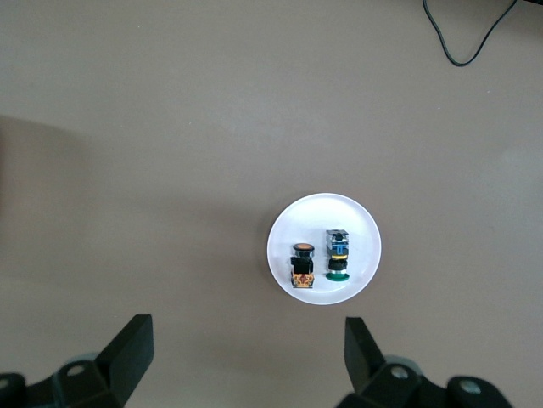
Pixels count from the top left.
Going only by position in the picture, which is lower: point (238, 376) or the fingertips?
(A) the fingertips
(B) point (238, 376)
(B) point (238, 376)
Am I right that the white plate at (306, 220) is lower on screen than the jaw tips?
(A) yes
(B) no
(B) no
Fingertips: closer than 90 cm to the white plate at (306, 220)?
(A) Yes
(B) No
(A) Yes
